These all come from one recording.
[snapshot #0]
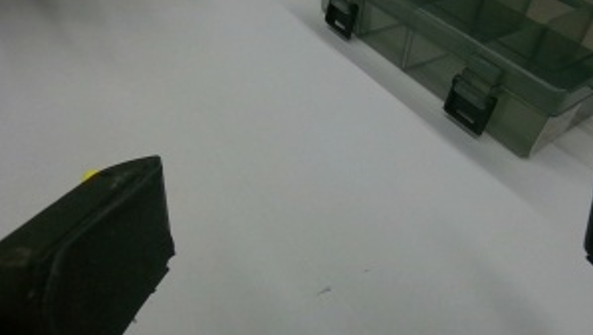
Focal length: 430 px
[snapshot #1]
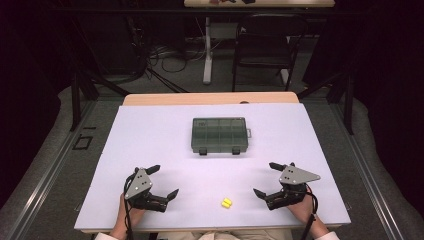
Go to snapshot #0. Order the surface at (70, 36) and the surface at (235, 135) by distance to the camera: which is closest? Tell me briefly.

Looks like the surface at (235, 135).

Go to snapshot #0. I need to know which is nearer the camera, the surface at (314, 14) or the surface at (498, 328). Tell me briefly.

The surface at (498, 328) sits closer.

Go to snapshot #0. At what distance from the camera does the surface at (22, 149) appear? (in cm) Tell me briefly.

Close to 21.8 centimeters.

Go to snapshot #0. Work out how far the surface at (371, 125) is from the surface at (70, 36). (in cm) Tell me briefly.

The distance is about 20.3 centimeters.

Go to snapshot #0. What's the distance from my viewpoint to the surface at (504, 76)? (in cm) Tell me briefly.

20.4 centimeters from the camera.

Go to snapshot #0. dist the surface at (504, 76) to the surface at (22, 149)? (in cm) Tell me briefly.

About 23.7 centimeters.

